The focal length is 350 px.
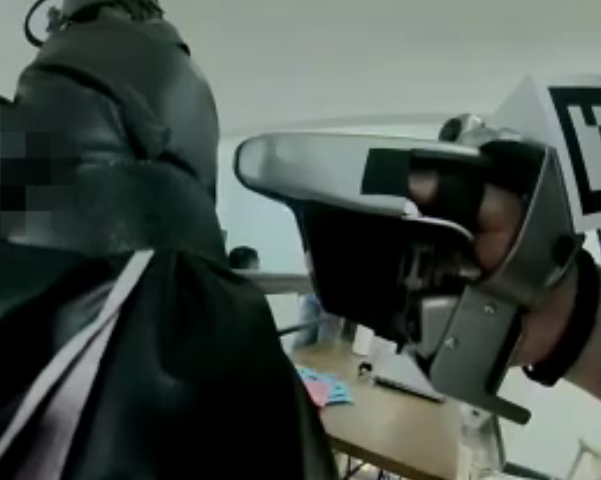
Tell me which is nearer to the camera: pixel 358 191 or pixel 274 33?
pixel 358 191

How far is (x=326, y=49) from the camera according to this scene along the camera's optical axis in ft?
9.455

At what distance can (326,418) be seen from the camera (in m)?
0.781

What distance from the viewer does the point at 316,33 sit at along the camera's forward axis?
9.494ft

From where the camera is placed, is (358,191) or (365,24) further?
(365,24)

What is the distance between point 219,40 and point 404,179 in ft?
11.880

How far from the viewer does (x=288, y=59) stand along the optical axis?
3001 millimetres

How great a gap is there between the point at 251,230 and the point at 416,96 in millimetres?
2588

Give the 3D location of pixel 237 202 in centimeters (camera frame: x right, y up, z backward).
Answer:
(-79.9, 50.4, -473.0)

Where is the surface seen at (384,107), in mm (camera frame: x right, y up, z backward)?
(640, 962, -2760)

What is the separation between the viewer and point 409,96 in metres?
2.687

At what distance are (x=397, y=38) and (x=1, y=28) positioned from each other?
363.8 cm

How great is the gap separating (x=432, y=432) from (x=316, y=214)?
84.3 centimetres

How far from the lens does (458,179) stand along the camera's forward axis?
0.159 metres

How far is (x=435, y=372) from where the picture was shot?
16.9 centimetres

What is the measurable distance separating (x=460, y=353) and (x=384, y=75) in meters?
2.924

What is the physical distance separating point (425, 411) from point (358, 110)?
7.758 ft

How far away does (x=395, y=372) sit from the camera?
3.999 ft

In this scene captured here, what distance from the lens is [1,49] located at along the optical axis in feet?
9.253

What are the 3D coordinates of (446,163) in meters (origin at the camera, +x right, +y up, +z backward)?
(0.061, 0.032, -0.157)
